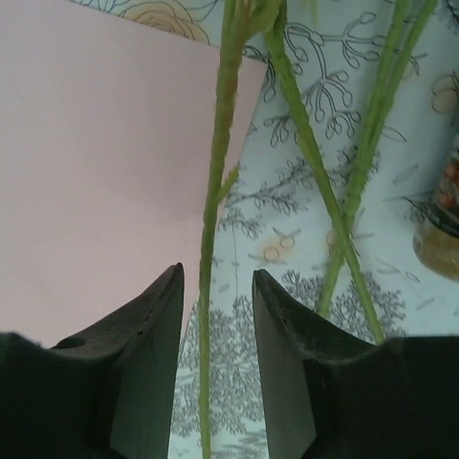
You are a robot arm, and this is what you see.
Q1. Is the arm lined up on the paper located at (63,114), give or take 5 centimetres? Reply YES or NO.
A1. NO

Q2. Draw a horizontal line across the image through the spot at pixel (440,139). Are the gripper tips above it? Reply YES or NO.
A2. NO

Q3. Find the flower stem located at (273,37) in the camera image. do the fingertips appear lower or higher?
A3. lower

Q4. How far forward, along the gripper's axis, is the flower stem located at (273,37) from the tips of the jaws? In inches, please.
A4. approximately 2.1 inches

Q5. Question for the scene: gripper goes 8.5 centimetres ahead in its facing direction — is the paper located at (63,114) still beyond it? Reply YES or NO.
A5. NO

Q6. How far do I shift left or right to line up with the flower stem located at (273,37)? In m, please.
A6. 0.020 metres right

